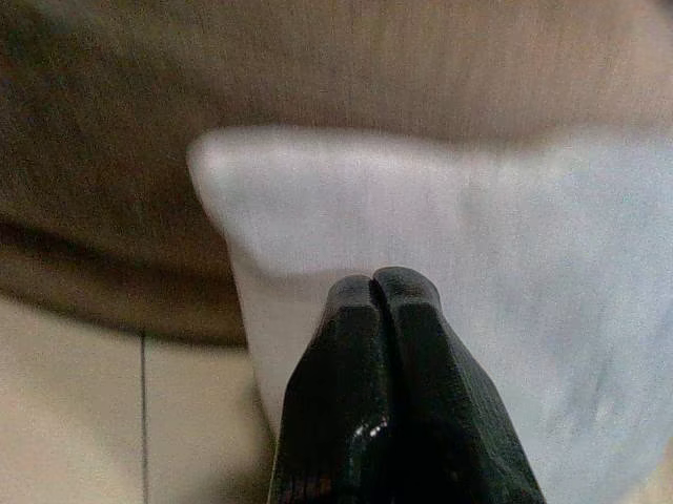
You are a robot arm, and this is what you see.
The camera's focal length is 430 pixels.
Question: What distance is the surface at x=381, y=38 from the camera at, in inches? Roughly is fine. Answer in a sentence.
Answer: In camera coordinates, the surface at x=381, y=38 has a depth of 5 in.

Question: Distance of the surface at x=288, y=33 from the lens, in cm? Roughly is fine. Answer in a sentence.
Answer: The camera is separated from the surface at x=288, y=33 by 13 cm.

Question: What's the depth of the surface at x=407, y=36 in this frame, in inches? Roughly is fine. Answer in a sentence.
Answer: Along the camera's viewing axis, the surface at x=407, y=36 is 5 in out.

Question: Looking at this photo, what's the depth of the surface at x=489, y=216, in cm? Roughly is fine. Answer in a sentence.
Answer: The surface at x=489, y=216 has a depth from the camera of 13 cm.

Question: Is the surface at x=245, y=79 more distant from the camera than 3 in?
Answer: yes

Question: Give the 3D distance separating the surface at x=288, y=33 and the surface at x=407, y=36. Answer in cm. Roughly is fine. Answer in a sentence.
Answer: Going straight from the surface at x=288, y=33 to the surface at x=407, y=36 covers 4 cm.

